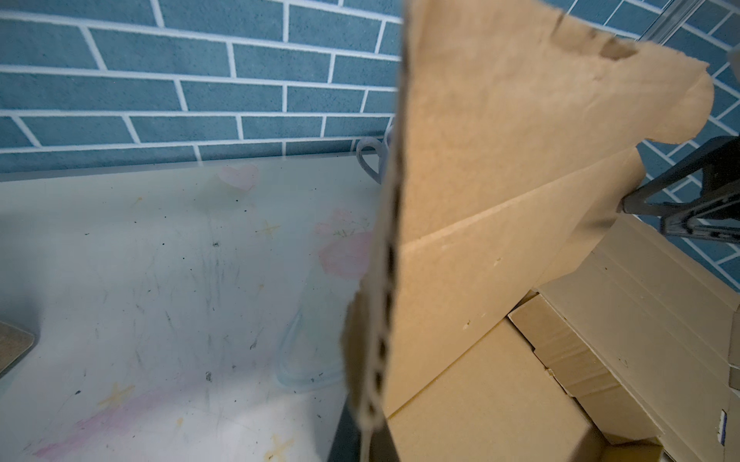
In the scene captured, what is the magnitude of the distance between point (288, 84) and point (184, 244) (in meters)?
0.238

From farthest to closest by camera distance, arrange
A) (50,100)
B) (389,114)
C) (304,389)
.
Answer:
(389,114) > (50,100) > (304,389)

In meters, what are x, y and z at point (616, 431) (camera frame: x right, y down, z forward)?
(0.276, 0.178, 0.277)

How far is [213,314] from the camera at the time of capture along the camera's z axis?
0.860 ft

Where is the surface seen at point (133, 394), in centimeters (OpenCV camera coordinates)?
(-18.9, 11.0, 21.5)

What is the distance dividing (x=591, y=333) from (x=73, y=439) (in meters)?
0.571

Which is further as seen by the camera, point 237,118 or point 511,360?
point 237,118

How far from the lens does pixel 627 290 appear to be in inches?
17.28

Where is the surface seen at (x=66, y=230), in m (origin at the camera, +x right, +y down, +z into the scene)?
(-0.308, -0.023, 0.273)

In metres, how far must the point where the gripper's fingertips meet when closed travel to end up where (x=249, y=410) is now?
0.182

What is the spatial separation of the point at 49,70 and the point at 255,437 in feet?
1.267

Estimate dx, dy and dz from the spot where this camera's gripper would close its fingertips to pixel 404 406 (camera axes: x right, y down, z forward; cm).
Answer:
(4.5, 9.1, 16.1)

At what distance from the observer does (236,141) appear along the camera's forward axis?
1.285 ft

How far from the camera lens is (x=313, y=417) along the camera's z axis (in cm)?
23.5

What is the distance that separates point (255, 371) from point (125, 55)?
1.091 feet

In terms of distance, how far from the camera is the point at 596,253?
468 millimetres

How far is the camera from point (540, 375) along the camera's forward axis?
1.025 feet

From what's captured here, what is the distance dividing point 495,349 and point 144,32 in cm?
50.1

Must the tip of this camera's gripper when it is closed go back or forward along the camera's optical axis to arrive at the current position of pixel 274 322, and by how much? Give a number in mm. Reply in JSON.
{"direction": "forward", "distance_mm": 178}

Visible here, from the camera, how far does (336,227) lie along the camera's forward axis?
14.09 inches

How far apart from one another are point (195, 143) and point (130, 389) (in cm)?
29.8

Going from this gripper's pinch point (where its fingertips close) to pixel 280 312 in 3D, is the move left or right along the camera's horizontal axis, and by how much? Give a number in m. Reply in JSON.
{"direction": "left", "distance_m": 0.085}

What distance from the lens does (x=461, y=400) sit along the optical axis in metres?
0.272

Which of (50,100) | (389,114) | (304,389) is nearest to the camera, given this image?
(304,389)

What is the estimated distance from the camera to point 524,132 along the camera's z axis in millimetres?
72

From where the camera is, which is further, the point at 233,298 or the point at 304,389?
the point at 233,298
